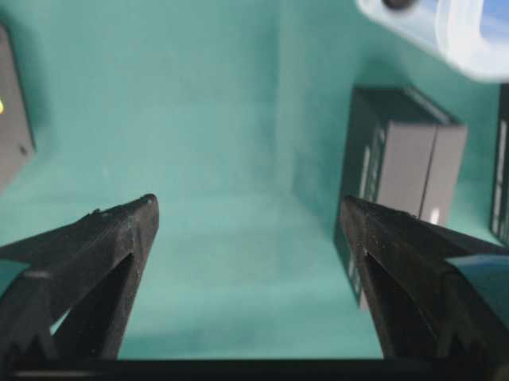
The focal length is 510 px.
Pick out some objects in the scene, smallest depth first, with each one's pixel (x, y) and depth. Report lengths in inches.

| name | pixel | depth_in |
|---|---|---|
| clear blue plastic container | [472, 36] | 8.7 |
| gray box | [404, 152] | 12.8 |

